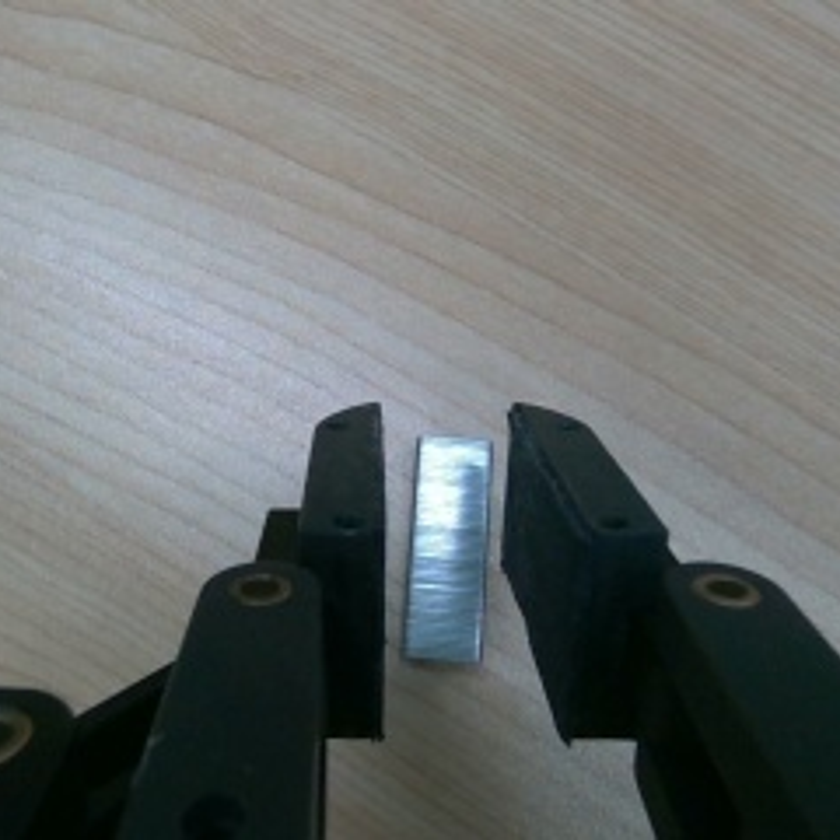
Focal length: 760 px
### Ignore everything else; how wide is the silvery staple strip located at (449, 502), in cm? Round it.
about 1 centimetre

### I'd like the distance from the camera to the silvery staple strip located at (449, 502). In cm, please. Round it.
about 12 centimetres

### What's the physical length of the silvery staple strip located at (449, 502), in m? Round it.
about 0.03 metres

